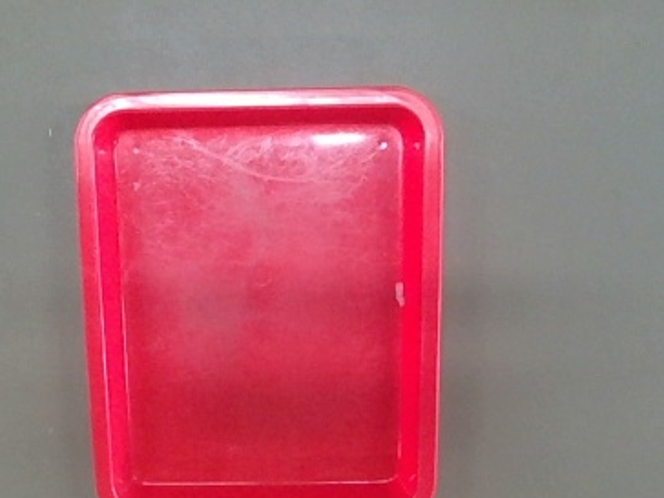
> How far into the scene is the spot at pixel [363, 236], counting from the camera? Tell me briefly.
Estimated at 55 centimetres.
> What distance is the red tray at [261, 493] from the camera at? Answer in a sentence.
It's 56 centimetres away.
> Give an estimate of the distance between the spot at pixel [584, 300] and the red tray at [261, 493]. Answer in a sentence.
It comes to 30 centimetres.
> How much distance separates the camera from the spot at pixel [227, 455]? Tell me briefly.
Around 56 centimetres.
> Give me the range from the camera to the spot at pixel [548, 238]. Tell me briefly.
Maybe 56 centimetres.
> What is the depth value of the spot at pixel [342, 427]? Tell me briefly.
About 56 centimetres from the camera.
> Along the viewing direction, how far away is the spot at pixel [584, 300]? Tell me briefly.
About 57 centimetres.
